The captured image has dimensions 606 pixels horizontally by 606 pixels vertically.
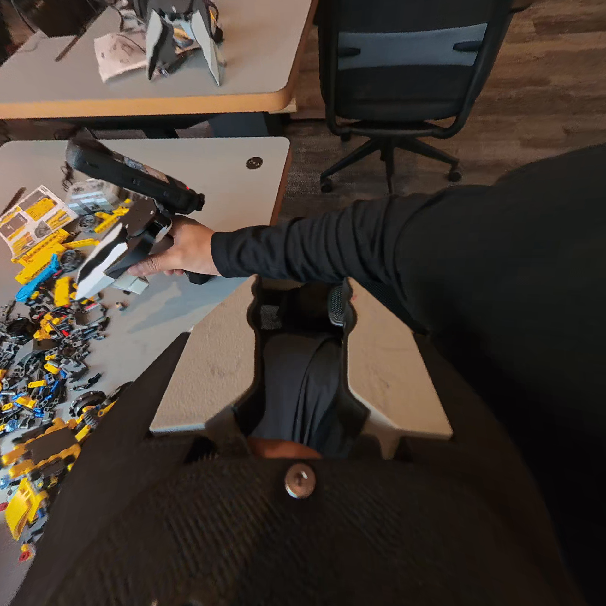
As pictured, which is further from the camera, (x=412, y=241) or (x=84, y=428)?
(x=84, y=428)

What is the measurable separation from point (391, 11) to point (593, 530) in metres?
1.067

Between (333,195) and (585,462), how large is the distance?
1371 millimetres

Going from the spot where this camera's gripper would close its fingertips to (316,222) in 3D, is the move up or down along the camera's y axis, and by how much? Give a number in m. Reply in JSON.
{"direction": "up", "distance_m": 0.088}

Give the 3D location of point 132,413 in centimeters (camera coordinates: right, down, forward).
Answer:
(-4.4, 2.9, 6.6)

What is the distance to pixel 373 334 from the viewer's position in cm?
9.2

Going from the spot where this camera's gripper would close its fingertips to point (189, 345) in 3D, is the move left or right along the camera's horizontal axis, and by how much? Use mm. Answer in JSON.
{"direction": "left", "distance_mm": 39}

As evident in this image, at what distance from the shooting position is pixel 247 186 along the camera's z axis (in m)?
0.486

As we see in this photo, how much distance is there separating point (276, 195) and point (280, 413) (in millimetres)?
382

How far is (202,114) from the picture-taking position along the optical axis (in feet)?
1.762

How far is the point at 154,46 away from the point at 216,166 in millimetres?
228

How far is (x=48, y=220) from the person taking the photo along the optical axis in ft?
1.689

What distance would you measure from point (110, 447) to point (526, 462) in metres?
0.223

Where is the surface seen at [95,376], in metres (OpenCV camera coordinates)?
(-0.299, 0.106, 0.367)

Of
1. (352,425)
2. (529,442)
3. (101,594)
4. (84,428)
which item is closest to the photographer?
(101,594)

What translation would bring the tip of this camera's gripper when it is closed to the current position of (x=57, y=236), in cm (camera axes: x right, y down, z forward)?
(-46.0, -11.0, 32.5)

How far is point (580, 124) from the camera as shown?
1.311 metres

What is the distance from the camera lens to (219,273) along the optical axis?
35.6cm

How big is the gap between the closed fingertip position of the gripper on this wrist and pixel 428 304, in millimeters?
143

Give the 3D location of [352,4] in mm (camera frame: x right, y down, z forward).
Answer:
(133, -811, 690)

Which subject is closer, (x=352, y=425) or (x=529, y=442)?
(x=352, y=425)

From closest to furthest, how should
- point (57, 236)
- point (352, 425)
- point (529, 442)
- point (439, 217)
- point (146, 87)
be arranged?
point (352, 425), point (529, 442), point (439, 217), point (57, 236), point (146, 87)

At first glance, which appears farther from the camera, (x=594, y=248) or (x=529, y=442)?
(x=529, y=442)

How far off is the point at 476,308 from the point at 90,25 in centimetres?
113.1

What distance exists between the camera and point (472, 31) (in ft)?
2.281

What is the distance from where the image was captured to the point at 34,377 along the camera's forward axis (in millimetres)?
384

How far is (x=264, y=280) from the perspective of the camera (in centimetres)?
47.1
